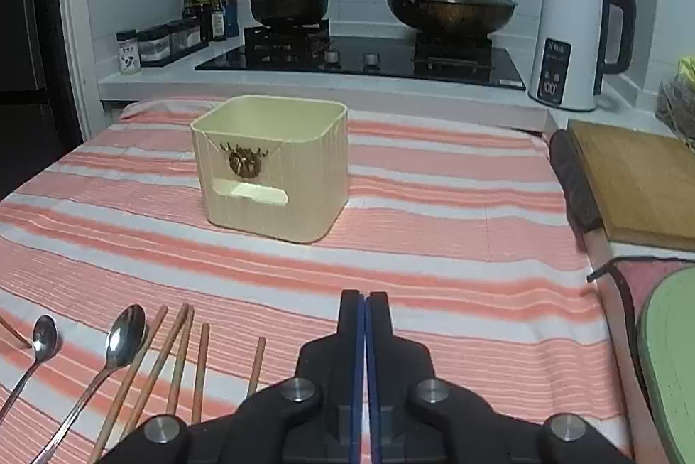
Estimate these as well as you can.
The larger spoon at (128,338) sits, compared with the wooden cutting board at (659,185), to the left in the photo.
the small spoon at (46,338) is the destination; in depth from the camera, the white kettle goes closer
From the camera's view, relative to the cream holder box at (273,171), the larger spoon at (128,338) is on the left.
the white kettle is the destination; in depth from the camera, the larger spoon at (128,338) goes farther
